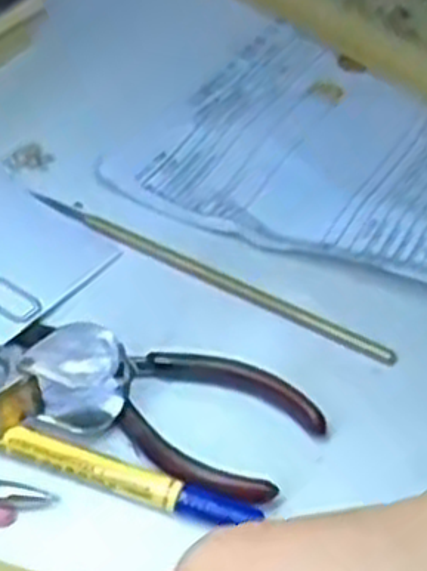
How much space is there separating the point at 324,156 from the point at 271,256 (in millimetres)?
61

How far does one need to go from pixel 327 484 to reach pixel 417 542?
0.423ft

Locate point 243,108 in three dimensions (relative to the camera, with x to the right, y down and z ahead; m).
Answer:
(0.012, -0.073, 0.445)

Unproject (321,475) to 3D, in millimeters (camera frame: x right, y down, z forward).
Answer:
(33, 59, 324)

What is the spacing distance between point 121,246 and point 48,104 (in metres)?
0.09

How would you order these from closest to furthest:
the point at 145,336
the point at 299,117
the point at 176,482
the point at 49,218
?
the point at 176,482 < the point at 145,336 < the point at 49,218 < the point at 299,117

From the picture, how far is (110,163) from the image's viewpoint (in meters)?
0.42

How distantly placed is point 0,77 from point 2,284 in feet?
0.42

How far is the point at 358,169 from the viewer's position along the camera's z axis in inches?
16.54

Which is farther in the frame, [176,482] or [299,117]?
[299,117]

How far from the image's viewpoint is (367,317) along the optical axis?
1.205ft

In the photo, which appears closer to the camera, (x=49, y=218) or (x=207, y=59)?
(x=49, y=218)

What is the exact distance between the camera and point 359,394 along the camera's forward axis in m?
0.35

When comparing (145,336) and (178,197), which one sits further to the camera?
(178,197)

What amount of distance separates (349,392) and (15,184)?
15.5 cm

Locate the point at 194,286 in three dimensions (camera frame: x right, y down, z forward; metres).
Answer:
(-0.007, 0.000, 0.380)

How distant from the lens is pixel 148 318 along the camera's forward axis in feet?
1.21

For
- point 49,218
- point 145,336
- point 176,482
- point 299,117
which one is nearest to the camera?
point 176,482

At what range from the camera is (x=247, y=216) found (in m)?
0.40

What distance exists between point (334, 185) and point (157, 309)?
3.60 inches

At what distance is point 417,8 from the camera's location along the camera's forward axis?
0.47m

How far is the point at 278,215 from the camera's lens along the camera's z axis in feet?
1.32

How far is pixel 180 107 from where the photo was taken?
44.7 centimetres
